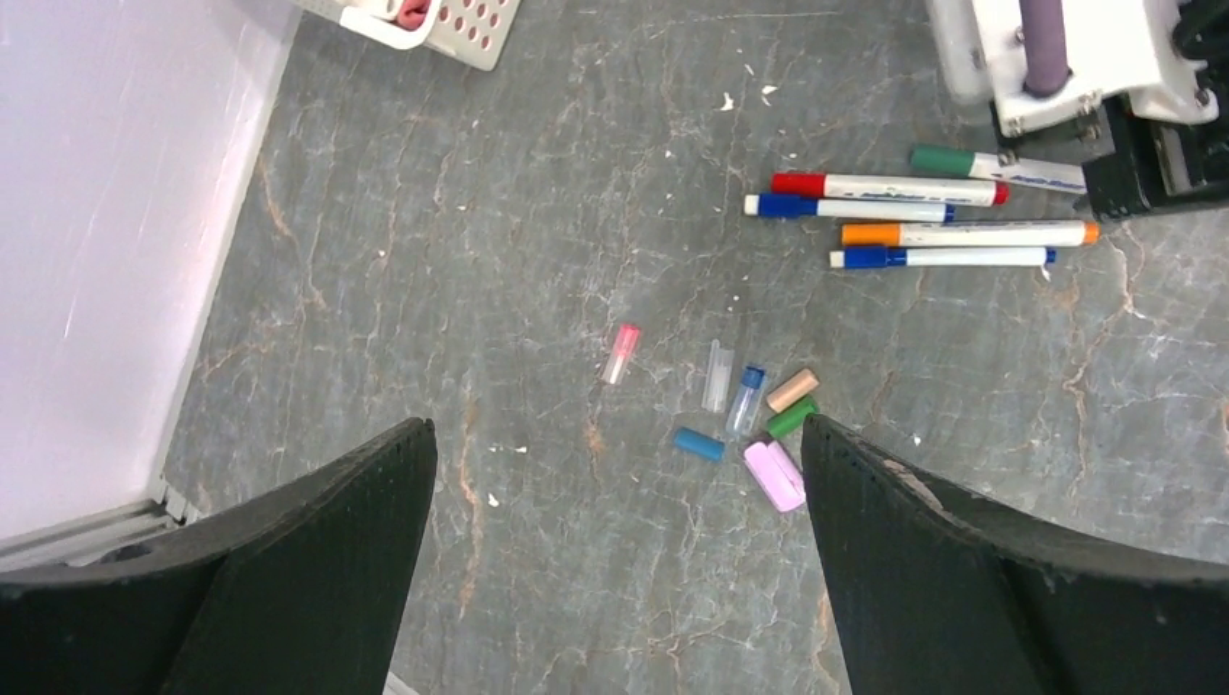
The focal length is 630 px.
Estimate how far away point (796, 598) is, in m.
0.386
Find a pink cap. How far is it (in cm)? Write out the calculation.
Pixel: (770, 464)
Edge pixels: (756, 443), (798, 506)
Apparent size = √((798 − 756)² + (506 − 443)²) = 76 px
Physical size ≈ 4.3 cm
Distance = focal length × physical size ÷ apparent size = 630 × 4.3 ÷ 76 = 35.6 cm
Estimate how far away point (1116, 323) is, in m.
0.318
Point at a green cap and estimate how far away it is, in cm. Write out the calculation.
Pixel: (787, 420)
Edge pixels: (770, 432), (815, 403)
Apparent size = √((815 − 770)² + (432 − 403)²) = 54 px
Physical size ≈ 3.1 cm
Distance = focal length × physical size ÷ apparent size = 630 × 3.1 ÷ 54 = 36.2 cm
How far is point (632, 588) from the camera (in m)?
0.424
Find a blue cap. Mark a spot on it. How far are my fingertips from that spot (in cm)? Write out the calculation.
Where the fingertips would meet: pixel (616, 427), depth ≈ 14.9 cm
Blue cap: pixel (864, 257), depth ≈ 34.7 cm
Forward = object depth − fingertip depth = 34.7 − 14.9 = 19.8 cm
Right of the fingertips ≈ 13.5 cm
Down from the fingertips ≈ -7.0 cm
Straight-line distance = √(forward² + right² + down²) = √(19.8² + 13.5² + (-7.0)²) = 25.0 cm
